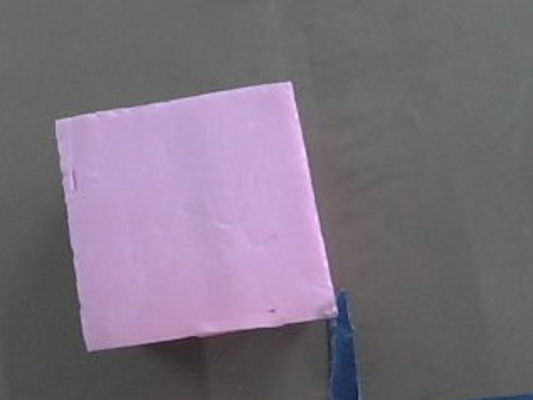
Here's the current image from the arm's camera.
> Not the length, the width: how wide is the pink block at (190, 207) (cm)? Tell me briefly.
Best guess: 6 cm.
